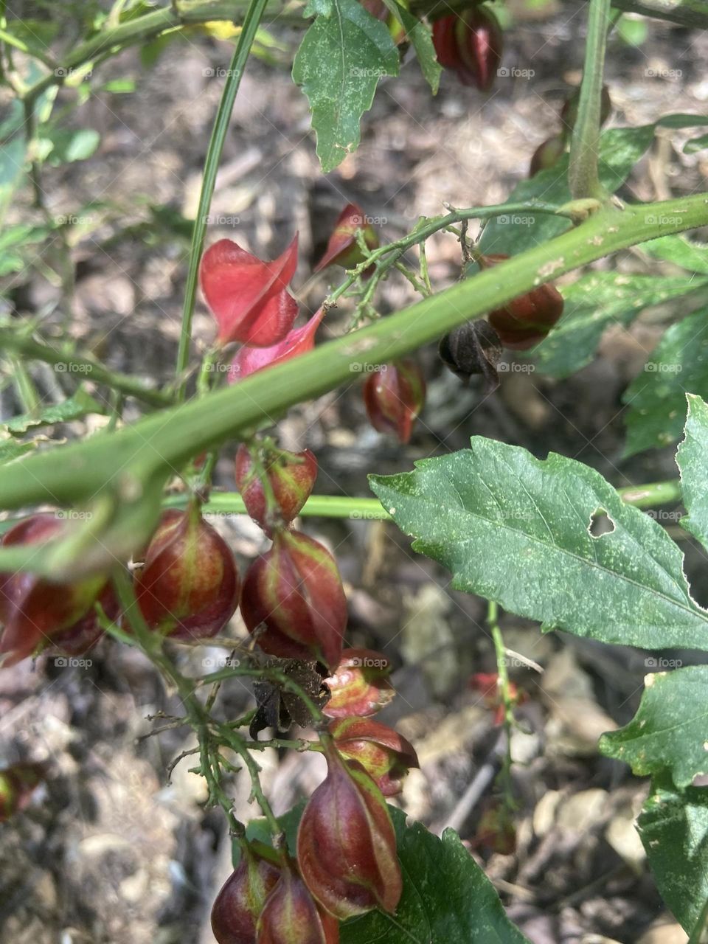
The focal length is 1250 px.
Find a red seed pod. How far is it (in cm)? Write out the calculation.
Pixel: (348, 843)
Opposite edges: (330, 745), (360, 913)
Size in the image = sqrt((360 - 330)**2 + (913 - 745)**2) = 171 px
True size ~ 2.7 cm
Depth = focal length * true size / size in the image = 1250 * 2.7 / 171 = 19.7 cm
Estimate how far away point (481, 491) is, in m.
0.213
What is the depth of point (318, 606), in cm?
18.8
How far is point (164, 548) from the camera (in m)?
0.194
